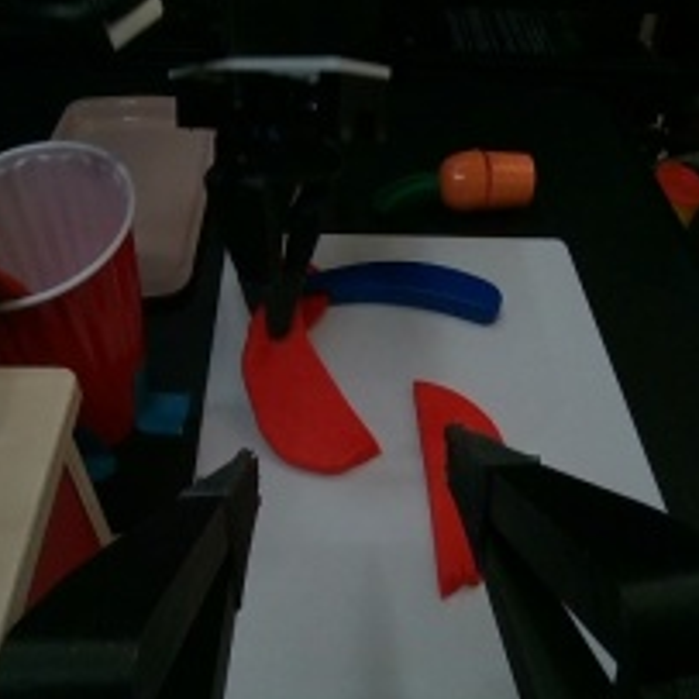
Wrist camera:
<question>quick q: pixel (87, 349) under 50 centimetres from the cam?</question>
<answer>Yep.</answer>
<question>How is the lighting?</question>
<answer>The scene is dim, with dark surroundings.</answer>
<question>Estimate the camera's range to the white mat at pixel (559, 408).</question>
<answer>34.3 centimetres.</answer>
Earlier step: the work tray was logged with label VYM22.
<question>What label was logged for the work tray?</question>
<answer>Label VYM22</answer>
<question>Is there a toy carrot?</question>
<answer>Yes</answer>
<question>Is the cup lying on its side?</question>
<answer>No, the cup is standing upright.</answer>
<question>I need to know which of the red cup at pixel (39, 259) and pixel (442, 215) is farther from the camera.</question>
<answer>Pixel (442, 215).</answer>
<question>I want to know how far pixel (428, 593) is from the camera.</question>
<answer>27.3 centimetres.</answer>
